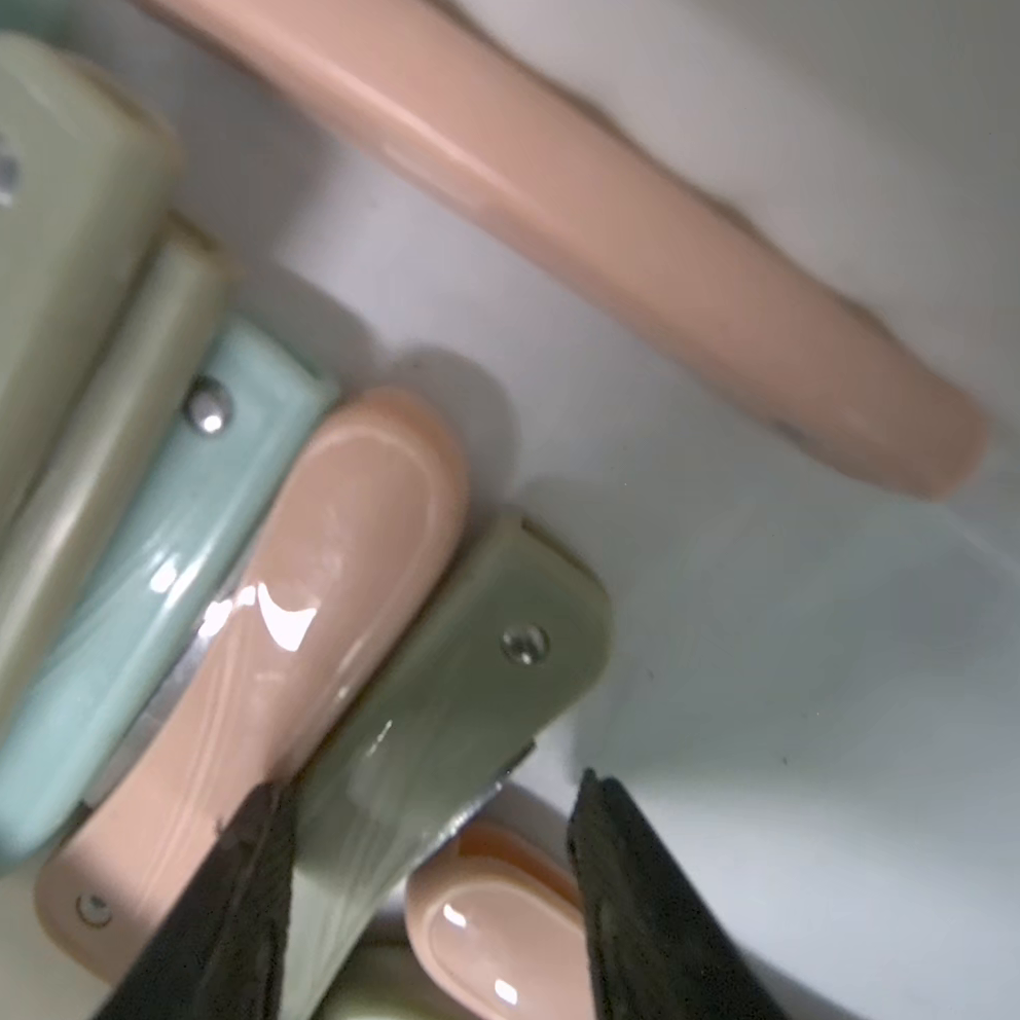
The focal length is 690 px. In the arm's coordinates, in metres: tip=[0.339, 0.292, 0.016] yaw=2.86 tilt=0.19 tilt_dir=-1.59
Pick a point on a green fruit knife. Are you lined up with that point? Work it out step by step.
Green fruit knife: pixel (444, 667)
Spot straight below the gripper: (425, 799)
Gap right in the image: about 0.002 m
Gap up in the image: about 0.020 m
Image right, in the arm's axes = (cos(yaw), sin(yaw)) = (cos(2.86), sin(2.86)) = (-0.961, 0.278)
Image up, in the arm's axes = (-sin(yaw), cos(yaw)) = (-0.278, -0.961)
Move = gap right * image right + gap up * image up = 0.002 * (-0.961, 0.278) + 0.020 * (-0.278, -0.961) = (-0.007, -0.019) m
New position = tip + move = (0.339, 0.292) + (-0.007, -0.019) = (0.332, 0.273) m
Distance to move = sqrt((-0.007)^2 + (-0.019)^2) = 0.02025 m
Lined up (within 0.02 m)? 0.02025 >= 0.02, so no
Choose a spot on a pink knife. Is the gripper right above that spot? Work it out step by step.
Pink knife: pixel (336, 539)
Spot straight below the gripper: (425, 799)
Gap right in the image: about -0.012 m
Gap up in the image: about 0.038 m
Image right, in the arm's axes = (cos(yaw), sin(yaw)) = (cos(2.86), sin(2.86)) = (-0.961, 0.278)
Image up, in the arm's axes = (-sin(yaw), cos(yaw)) = (-0.278, -0.961)
Move = gap right * image right + gap up * image up = -0.012 * (-0.961, 0.278) + 0.038 * (-0.278, -0.961) = (0.001, -0.040) m
New position = tip + move = (0.339, 0.292) + (0.001, -0.040) = (0.340, 0.252) m
Distance to move = sqrt(0.001^2 + (-0.040)^2) = 0.040 m
Lined up (within 0.02 m)? 0.040 >= 0.02, so no
